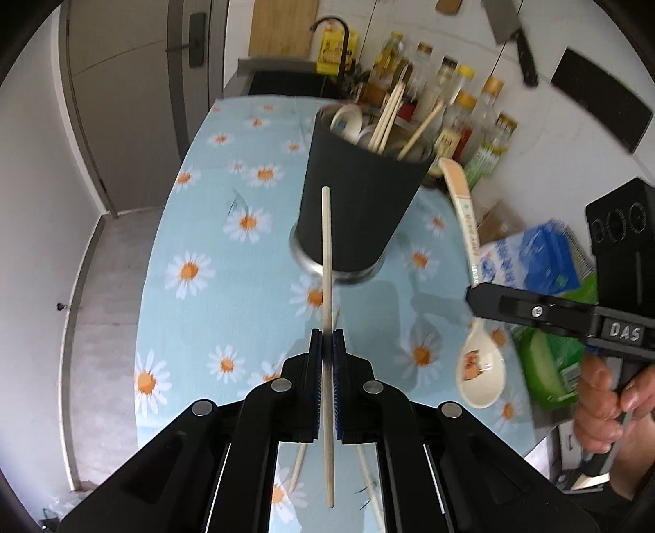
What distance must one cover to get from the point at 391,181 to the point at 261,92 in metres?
0.745

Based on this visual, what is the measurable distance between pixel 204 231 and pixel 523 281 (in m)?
0.432

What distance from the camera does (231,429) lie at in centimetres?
6.5

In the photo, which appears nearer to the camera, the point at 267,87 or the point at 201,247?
the point at 201,247

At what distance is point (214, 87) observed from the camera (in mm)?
835

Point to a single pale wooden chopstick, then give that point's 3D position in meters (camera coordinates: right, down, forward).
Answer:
(326, 254), at (-0.001, -0.011, 0.139)

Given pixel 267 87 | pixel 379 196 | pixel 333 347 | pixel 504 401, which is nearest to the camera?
pixel 333 347

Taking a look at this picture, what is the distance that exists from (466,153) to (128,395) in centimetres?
148.7

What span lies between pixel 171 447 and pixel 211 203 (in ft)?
1.078

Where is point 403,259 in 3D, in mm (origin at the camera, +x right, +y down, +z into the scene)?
(98, -20, 326)

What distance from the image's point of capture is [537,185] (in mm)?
279

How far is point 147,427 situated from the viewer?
0.160 m

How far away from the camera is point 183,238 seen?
27.9cm

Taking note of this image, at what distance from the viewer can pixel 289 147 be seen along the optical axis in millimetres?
423

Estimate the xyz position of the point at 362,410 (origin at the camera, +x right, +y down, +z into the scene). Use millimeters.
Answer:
(11, 44, 73)

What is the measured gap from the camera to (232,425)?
0.218 feet

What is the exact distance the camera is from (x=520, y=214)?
0.324 m

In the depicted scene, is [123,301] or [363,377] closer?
[363,377]
